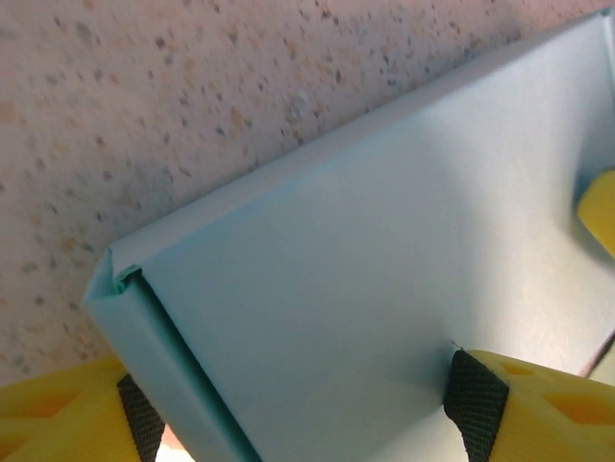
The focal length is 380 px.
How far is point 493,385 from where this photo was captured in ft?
0.24

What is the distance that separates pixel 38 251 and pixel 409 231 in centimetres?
8.6

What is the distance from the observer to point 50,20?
0.09m

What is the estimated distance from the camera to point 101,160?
0.09 m

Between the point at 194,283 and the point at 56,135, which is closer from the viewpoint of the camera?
the point at 194,283

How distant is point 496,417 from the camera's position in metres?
0.07

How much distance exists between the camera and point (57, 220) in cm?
8.8

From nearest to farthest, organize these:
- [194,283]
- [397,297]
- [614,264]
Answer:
[194,283], [397,297], [614,264]

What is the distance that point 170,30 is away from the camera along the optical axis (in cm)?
9.7

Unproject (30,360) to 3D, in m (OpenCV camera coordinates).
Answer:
(-0.066, 0.031, 0.087)

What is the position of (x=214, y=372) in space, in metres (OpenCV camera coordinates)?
(-0.017, 0.026, 0.067)

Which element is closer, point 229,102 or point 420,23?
point 229,102

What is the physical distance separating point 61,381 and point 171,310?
0.099 ft

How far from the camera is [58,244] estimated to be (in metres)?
0.09

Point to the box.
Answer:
(366, 251)

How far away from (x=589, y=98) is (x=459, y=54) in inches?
2.01

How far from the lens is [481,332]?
100 mm

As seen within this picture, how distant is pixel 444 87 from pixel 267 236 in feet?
0.22
